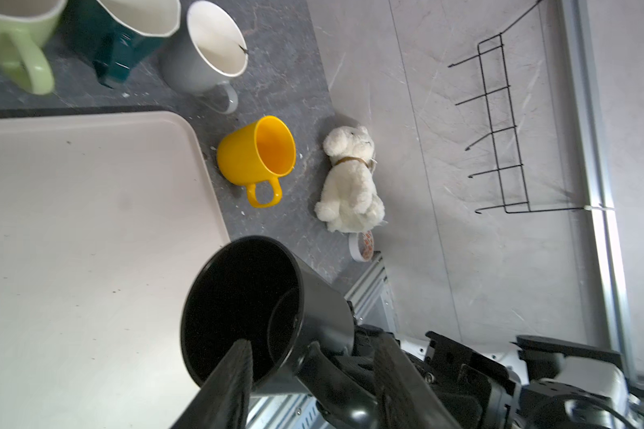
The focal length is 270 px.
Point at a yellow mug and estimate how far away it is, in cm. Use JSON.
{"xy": [245, 156], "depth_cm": 36.7}
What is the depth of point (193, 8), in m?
0.310
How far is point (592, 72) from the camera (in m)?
0.468
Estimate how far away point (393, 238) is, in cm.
76.9
